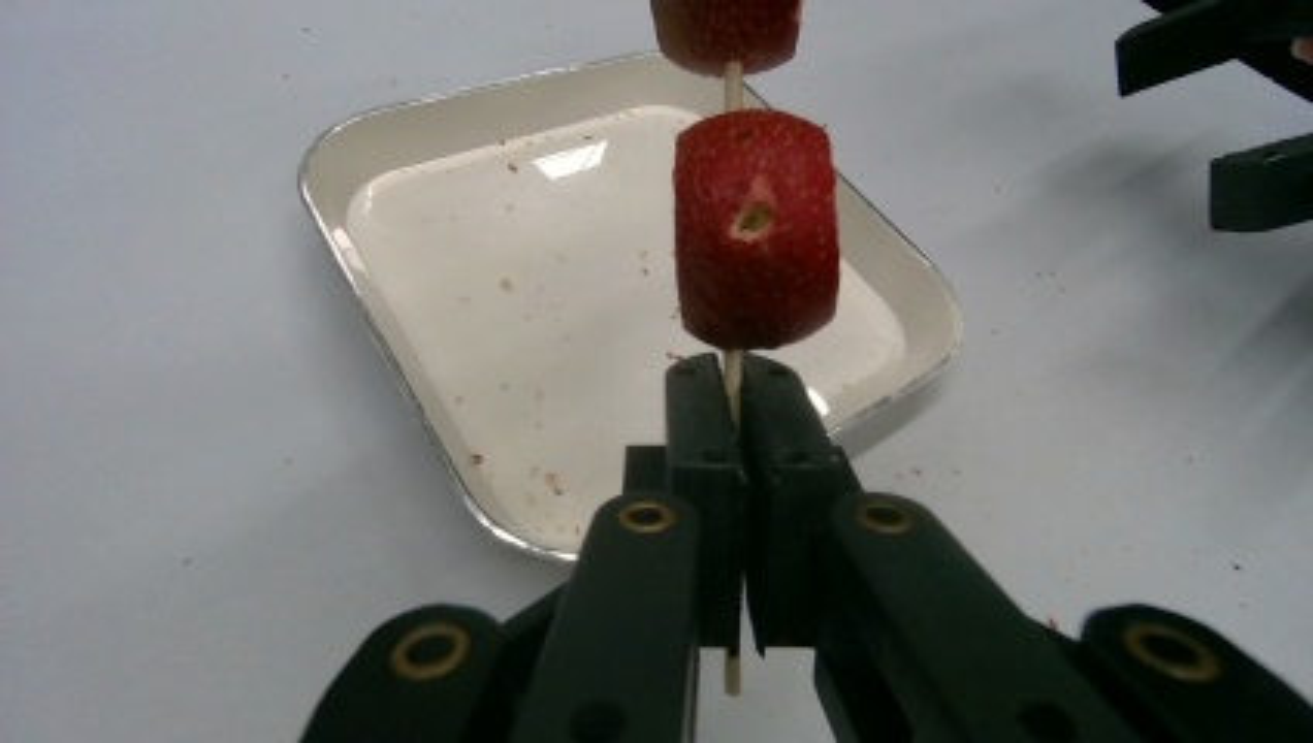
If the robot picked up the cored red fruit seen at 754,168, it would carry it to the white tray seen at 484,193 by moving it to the left in the frame.
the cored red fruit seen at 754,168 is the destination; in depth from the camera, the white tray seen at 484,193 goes closer
